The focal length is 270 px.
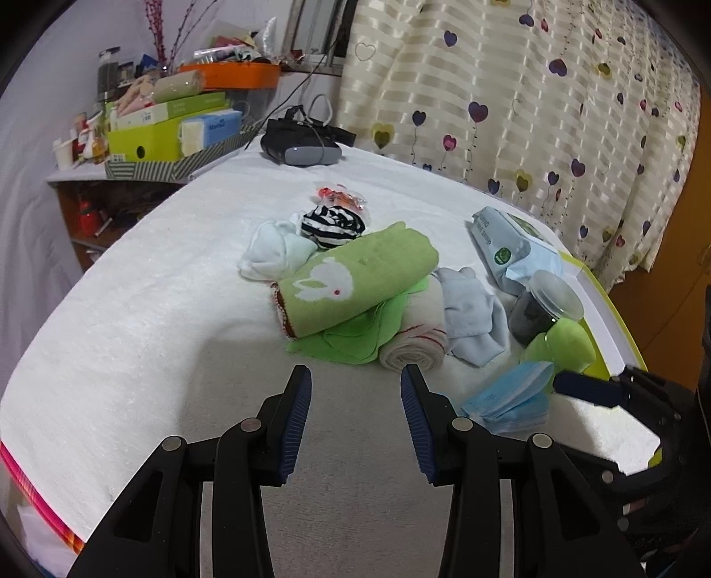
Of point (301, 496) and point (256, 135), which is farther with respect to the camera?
point (256, 135)

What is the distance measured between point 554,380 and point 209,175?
49.0 centimetres

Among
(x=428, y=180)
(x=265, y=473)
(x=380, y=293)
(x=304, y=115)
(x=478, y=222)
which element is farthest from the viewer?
(x=428, y=180)

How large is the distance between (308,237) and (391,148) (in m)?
0.598

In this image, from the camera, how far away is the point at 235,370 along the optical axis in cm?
16.1

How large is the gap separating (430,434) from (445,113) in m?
0.800

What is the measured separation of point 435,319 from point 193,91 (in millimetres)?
678

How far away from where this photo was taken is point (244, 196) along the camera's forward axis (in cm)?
32.2

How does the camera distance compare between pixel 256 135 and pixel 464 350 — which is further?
pixel 256 135

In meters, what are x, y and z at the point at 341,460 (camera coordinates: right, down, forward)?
(-0.007, 0.091, 0.137)

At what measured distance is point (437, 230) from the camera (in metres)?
0.361

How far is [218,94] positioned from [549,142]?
914 mm

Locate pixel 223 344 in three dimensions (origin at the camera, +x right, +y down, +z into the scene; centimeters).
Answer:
(-9.0, 3.0, 17.2)

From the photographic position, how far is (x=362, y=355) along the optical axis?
18.0cm

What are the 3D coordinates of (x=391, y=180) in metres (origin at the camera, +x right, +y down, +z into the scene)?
(0.067, -0.223, 0.467)

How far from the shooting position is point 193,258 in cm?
22.1

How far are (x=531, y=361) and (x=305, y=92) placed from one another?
878 millimetres

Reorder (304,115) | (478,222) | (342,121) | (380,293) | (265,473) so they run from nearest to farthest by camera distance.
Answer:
(265,473) < (380,293) < (478,222) < (304,115) < (342,121)

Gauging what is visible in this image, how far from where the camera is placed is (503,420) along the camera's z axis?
14.5 centimetres

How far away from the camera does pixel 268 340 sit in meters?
0.184

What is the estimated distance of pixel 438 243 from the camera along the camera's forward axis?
0.338 m

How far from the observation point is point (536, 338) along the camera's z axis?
0.665 feet

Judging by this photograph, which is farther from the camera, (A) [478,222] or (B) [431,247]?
(A) [478,222]
